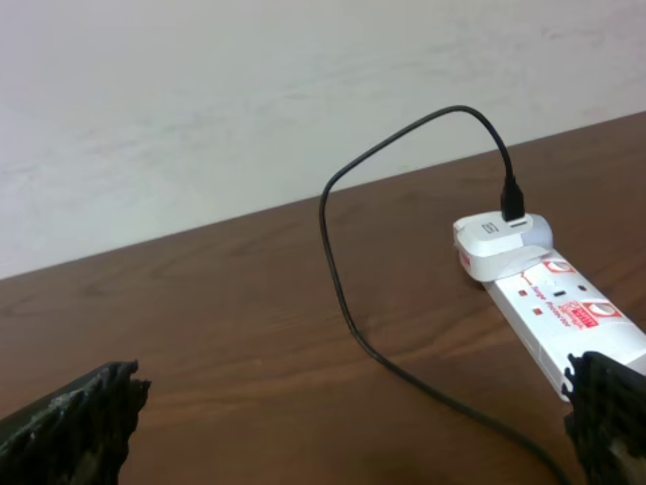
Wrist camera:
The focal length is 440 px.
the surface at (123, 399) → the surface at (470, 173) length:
53.8 centimetres
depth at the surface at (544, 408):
25.9 centimetres
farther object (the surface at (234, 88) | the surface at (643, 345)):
The surface at (234, 88)
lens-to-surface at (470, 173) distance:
56.1 centimetres
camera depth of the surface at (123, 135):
57.1 centimetres
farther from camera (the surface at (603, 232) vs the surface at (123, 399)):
The surface at (603, 232)
